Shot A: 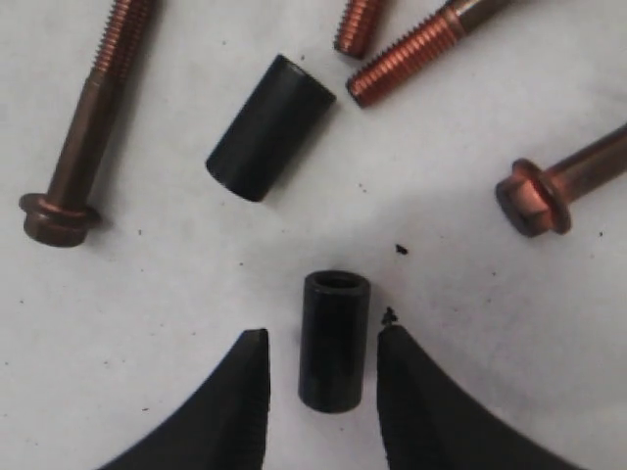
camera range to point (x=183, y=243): 14.2 centimeters
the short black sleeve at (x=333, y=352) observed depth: 12.5 centimeters
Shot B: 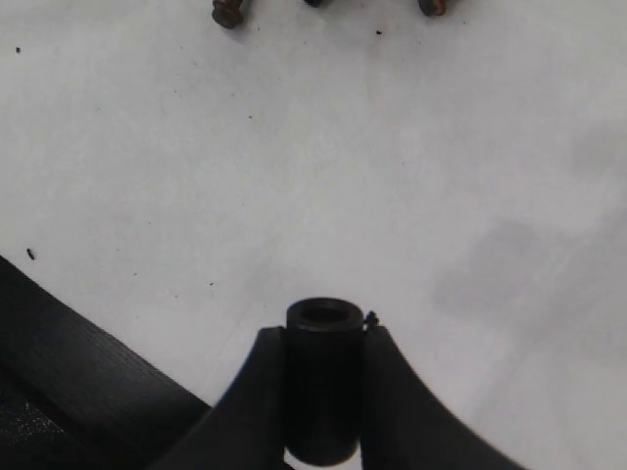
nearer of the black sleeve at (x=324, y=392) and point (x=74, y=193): the black sleeve at (x=324, y=392)
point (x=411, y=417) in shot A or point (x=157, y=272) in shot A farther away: point (x=157, y=272) in shot A
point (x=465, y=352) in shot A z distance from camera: 14.0 centimeters
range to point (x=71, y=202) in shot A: 13.0 centimeters
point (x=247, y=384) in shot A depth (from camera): 9.0 centimeters
